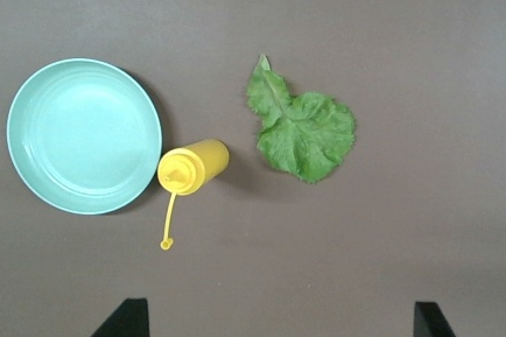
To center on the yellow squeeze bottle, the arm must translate left.
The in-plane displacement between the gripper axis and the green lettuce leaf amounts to 3mm to the right and 25mm up.
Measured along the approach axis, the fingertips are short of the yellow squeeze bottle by 281mm.
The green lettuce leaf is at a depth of 573mm.
